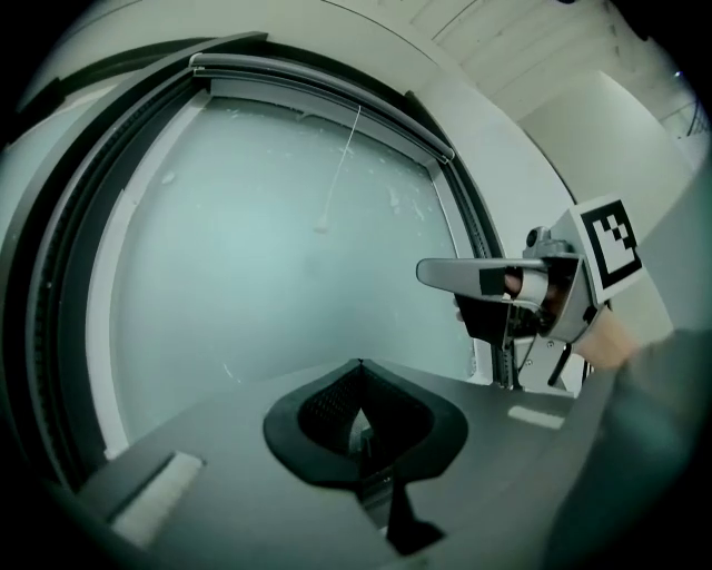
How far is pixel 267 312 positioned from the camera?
20.6cm

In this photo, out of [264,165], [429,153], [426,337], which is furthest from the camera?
[429,153]

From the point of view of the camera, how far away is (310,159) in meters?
0.30

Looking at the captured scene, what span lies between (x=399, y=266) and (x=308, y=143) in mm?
350

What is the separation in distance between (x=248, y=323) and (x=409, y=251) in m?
0.35

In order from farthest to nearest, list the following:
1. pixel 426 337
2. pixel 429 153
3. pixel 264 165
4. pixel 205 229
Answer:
pixel 429 153
pixel 426 337
pixel 264 165
pixel 205 229

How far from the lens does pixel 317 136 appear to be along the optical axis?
1.093 feet

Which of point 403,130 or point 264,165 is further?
point 403,130

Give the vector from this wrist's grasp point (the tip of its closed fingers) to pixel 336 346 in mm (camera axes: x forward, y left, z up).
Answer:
(131, 39, -45)

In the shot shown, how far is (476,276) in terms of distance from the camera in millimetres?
105

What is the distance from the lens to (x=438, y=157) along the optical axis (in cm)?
50.1

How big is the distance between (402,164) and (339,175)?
0.952 feet

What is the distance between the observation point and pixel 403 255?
364 mm

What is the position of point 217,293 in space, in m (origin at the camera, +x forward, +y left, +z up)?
(0.179, 0.179, -0.016)

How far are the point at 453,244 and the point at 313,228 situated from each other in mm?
459

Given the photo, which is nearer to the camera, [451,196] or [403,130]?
[403,130]

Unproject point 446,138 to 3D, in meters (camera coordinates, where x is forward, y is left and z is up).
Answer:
(0.511, -0.358, 0.573)

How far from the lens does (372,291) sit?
29.8 centimetres

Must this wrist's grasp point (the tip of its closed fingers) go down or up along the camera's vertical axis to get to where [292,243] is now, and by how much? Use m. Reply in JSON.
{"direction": "up", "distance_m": 0.111}

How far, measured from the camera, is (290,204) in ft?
0.85

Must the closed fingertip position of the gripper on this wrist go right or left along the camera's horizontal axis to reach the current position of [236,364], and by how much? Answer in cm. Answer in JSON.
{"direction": "left", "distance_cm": 15.9}

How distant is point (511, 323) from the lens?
0.12 metres

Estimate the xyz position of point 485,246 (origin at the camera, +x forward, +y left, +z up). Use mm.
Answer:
(448, -399, 107)

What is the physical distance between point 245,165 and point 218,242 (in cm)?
15.6

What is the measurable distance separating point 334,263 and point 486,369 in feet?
1.74

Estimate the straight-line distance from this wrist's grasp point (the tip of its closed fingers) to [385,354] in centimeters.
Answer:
18.8

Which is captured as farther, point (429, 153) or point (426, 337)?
point (429, 153)
